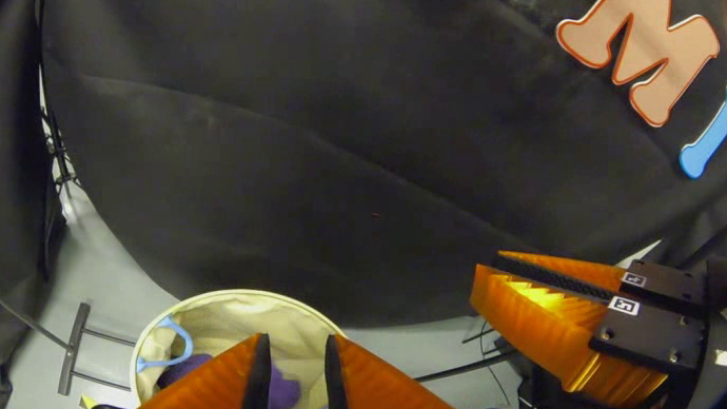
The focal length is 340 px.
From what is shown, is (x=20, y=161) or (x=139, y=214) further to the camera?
(x=139, y=214)

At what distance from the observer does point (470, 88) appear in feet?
1.268

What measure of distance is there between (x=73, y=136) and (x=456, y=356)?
916 millimetres

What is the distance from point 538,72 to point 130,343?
0.780m

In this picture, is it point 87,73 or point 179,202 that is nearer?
point 87,73

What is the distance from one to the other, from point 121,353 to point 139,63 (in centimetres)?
52.9

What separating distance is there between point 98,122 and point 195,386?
1.421ft

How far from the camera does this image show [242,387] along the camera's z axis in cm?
9.9

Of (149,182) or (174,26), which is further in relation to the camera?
(149,182)

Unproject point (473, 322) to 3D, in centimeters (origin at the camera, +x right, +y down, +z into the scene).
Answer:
(28.6, 33.0, 77.0)

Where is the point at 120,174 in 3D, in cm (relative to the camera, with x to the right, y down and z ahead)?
(-34.9, -4.8, 39.4)

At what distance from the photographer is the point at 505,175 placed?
1.592ft

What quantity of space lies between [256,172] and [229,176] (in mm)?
39

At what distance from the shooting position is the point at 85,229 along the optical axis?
1.628ft

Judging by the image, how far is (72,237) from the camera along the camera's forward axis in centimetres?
47.4

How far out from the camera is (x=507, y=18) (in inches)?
12.53

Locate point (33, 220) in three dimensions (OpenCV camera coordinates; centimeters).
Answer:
(-51.0, 3.7, 33.7)

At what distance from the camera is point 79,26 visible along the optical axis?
255 mm

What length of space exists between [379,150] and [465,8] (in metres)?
0.234

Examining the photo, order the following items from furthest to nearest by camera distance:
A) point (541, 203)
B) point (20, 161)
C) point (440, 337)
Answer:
point (440, 337) > point (541, 203) > point (20, 161)

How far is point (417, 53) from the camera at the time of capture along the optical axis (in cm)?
35.6

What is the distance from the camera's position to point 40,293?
1.256ft

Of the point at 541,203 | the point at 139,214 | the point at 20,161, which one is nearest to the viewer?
the point at 20,161
